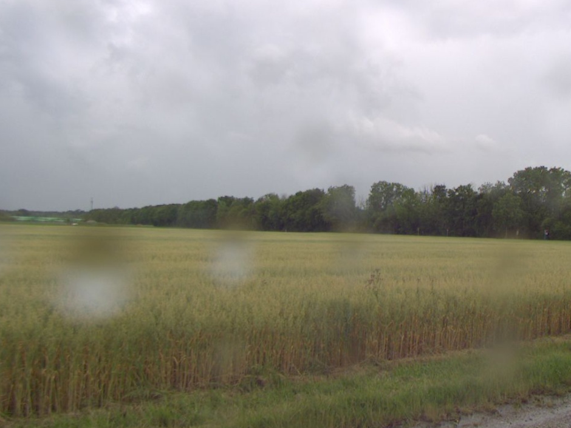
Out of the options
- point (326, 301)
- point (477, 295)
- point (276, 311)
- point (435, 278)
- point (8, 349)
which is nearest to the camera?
point (8, 349)

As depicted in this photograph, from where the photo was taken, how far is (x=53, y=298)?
24.8ft

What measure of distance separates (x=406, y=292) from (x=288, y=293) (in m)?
2.29

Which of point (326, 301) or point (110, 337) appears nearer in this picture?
point (110, 337)

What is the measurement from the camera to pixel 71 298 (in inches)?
319

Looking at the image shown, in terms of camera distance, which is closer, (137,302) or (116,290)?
(137,302)

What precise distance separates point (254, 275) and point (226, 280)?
2.36ft

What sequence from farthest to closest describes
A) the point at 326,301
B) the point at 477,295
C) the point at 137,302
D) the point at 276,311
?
the point at 477,295 > the point at 326,301 > the point at 276,311 > the point at 137,302

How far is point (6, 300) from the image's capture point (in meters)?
7.48

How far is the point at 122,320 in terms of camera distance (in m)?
6.94

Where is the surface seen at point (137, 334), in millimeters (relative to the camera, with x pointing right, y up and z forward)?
(-1570, -1266, 6799)

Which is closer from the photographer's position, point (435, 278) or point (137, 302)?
point (137, 302)

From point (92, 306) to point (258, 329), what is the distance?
6.50 ft

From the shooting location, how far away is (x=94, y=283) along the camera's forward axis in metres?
9.30

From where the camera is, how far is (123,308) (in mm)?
7238

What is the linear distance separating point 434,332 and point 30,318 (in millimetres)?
5706

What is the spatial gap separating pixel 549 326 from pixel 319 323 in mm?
5107

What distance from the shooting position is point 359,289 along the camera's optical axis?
9.77 metres

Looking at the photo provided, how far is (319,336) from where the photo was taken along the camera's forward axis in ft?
28.0

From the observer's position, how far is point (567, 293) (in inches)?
447

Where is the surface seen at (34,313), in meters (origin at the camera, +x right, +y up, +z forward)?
(-2.71, -1.06, 7.09)

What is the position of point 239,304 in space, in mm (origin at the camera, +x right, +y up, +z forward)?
(-589, -1152, 8078)

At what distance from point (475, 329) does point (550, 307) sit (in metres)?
2.36
